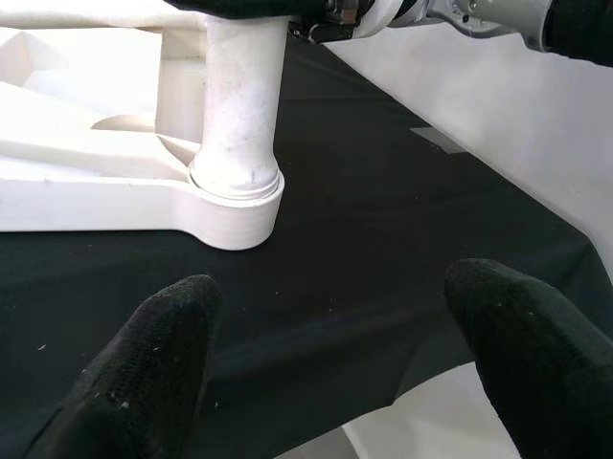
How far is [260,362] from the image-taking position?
202 millimetres

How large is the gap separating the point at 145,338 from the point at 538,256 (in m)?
0.341

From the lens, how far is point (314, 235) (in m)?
0.279

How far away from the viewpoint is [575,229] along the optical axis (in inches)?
14.93

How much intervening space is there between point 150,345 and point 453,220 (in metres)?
0.311

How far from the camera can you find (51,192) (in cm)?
20.7

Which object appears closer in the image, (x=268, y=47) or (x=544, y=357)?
(x=544, y=357)

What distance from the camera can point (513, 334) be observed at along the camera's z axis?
7.3 cm

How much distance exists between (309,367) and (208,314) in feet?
0.464

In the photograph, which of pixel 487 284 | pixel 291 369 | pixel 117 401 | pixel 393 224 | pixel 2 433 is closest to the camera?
pixel 117 401

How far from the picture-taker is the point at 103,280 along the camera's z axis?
214 millimetres

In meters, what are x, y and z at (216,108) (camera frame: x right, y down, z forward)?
(-0.052, -0.064, 0.208)

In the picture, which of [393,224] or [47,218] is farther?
[393,224]

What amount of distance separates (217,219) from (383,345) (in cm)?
12.4

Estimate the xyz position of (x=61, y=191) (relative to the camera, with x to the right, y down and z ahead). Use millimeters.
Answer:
(-135, -21, 208)

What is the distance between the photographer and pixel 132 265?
22.4cm

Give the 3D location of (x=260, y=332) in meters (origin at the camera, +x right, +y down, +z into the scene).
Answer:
(-0.030, 0.054, 0.212)

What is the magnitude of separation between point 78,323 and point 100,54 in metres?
0.273

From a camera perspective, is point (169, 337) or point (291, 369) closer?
point (169, 337)

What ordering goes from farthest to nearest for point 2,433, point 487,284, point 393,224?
point 393,224 → point 2,433 → point 487,284

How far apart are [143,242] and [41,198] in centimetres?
5.6

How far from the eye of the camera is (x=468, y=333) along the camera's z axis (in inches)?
3.46

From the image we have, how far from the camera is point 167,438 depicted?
0.064 m
